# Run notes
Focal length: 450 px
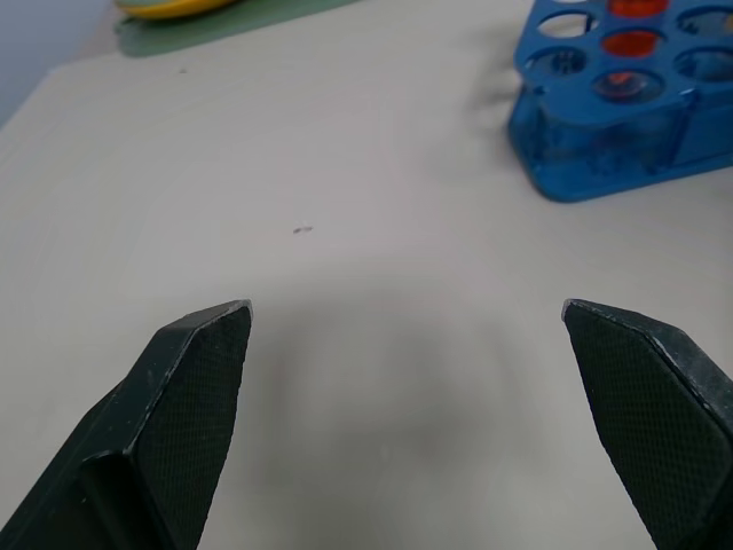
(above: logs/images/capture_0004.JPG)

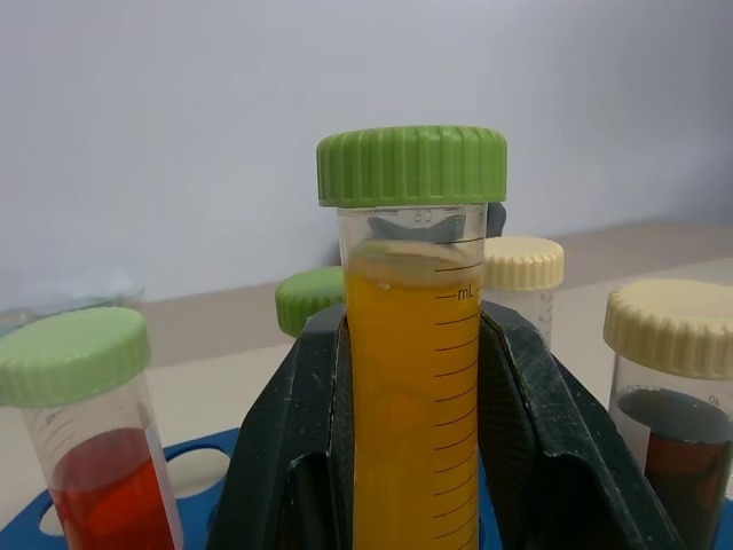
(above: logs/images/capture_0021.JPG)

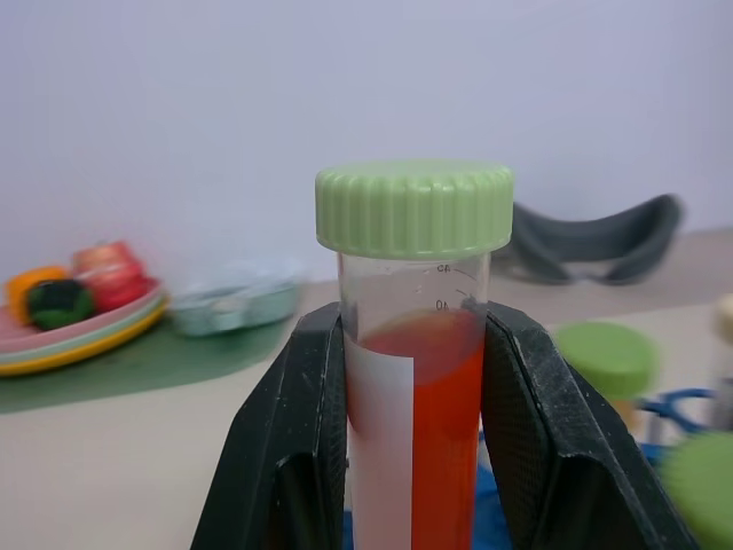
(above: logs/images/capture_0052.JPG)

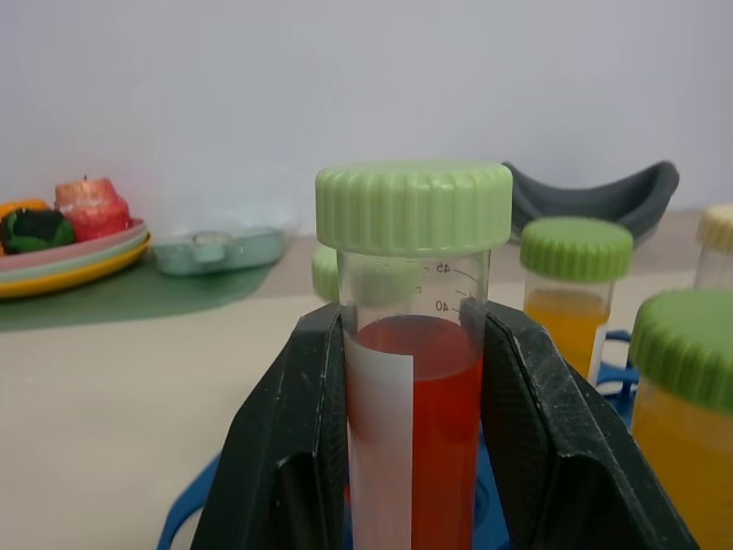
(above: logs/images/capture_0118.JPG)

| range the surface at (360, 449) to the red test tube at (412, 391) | 0.8 inches. |
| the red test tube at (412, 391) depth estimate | 3.2 inches. |
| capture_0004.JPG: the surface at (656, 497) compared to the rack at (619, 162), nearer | The surface at (656, 497). |
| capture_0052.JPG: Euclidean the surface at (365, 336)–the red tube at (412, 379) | 0.4 inches. |
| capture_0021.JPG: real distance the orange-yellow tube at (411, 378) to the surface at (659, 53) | 37.1 inches. |
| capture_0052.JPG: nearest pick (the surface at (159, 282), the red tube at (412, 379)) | The red tube at (412, 379). |
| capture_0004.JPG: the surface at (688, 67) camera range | 7.7 inches. |
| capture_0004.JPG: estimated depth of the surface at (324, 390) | 6.3 inches. |
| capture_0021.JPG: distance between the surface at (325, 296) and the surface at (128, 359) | 2.1 inches. |
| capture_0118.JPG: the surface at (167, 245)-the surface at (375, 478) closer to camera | The surface at (375, 478). |
